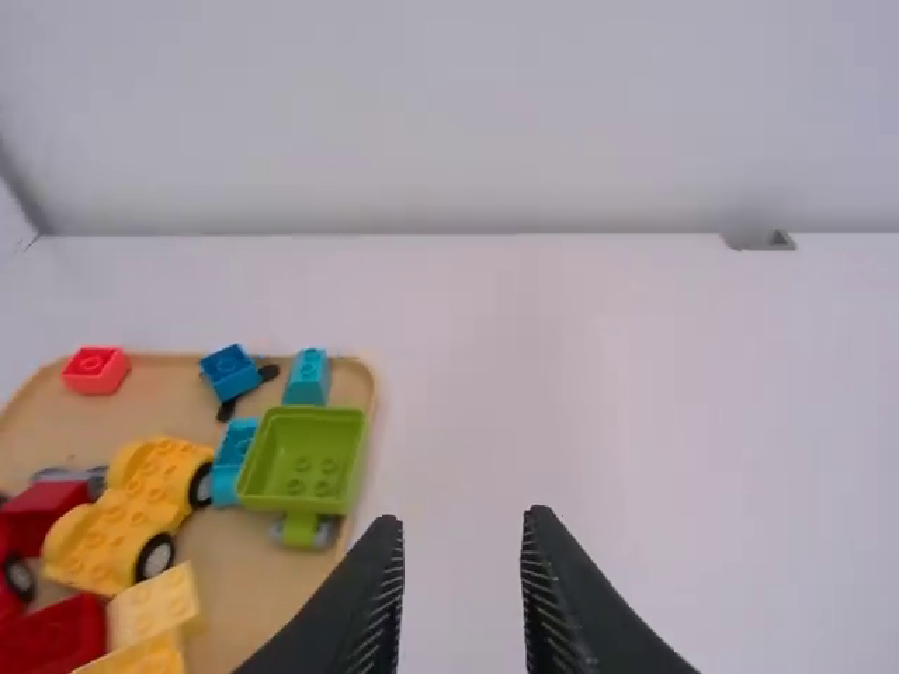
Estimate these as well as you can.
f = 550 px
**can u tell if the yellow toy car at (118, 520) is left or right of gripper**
left

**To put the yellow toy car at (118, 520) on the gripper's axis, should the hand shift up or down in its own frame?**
down

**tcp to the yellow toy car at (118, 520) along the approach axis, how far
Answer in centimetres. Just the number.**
15.7

